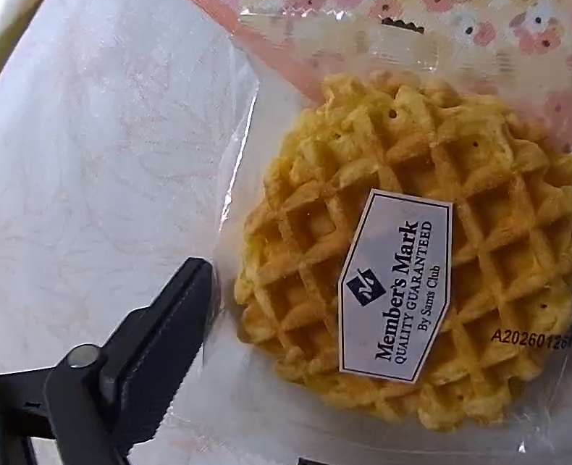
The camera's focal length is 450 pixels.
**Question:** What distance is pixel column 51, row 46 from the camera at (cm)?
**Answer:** Approximately 14.0 centimeters

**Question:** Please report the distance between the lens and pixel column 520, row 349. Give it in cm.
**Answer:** Approximately 7.8 centimeters

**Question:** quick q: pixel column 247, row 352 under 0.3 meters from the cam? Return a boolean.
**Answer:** True

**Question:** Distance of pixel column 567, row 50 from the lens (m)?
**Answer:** Approximately 0.083 meters

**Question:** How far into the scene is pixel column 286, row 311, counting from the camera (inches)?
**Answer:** Approximately 3.7 inches

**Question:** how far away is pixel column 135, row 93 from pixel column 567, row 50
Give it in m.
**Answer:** Approximately 0.117 meters

